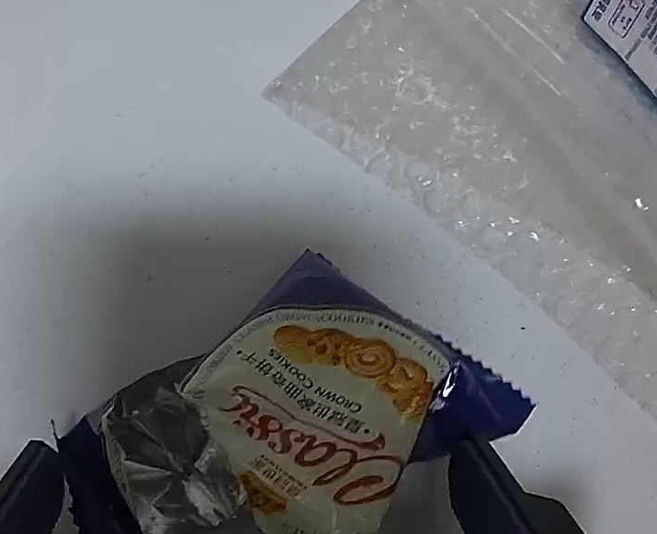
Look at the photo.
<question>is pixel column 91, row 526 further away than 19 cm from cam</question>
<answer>No</answer>
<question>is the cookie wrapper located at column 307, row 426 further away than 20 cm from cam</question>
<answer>No</answer>
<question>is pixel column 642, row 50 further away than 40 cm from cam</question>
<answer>No</answer>
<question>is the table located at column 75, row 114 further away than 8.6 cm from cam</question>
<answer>Yes</answer>
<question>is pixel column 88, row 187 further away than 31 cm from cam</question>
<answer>No</answer>
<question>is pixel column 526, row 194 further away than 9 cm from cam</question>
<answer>Yes</answer>
